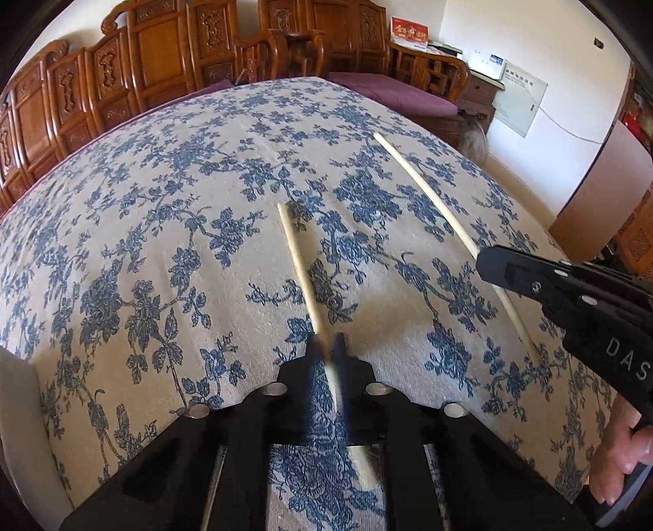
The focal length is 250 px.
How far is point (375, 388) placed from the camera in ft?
0.26

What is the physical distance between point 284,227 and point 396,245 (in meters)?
0.08

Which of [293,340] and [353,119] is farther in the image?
[353,119]

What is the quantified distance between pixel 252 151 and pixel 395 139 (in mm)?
176

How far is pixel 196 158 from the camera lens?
22.9 centimetres

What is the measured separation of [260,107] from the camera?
32.0 centimetres

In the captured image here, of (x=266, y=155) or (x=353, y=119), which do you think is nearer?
(x=266, y=155)

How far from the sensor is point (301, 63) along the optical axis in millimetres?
580

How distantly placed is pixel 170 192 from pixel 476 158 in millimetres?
1705

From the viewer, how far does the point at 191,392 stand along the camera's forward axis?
110mm

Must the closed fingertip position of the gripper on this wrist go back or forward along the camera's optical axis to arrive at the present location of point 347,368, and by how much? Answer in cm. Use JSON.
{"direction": "back", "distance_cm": 3.6}

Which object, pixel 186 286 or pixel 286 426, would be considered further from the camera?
pixel 186 286

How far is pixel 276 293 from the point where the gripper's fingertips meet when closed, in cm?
4.2

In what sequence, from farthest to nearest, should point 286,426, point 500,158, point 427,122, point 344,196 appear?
1. point 500,158
2. point 427,122
3. point 344,196
4. point 286,426

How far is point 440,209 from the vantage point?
0.20m

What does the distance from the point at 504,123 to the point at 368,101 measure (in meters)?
1.40

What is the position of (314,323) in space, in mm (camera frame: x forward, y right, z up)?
(136, -7, -25)

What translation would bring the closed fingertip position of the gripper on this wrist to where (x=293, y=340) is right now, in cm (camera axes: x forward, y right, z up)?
(0.2, -1.7, 0.1)

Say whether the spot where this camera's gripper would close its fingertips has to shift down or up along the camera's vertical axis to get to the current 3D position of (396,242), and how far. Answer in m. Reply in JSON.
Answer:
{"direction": "up", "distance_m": 0.061}

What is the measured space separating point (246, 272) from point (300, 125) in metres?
0.23

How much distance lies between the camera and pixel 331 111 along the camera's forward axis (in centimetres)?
31.8

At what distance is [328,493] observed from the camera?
0.09 m

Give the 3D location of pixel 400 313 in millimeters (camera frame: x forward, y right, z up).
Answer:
(146, 45, -21)

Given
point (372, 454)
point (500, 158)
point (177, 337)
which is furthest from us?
point (500, 158)

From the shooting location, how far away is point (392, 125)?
1.002 feet

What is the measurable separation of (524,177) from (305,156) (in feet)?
5.31

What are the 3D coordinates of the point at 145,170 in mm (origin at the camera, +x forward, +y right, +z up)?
(219, -213, 127)
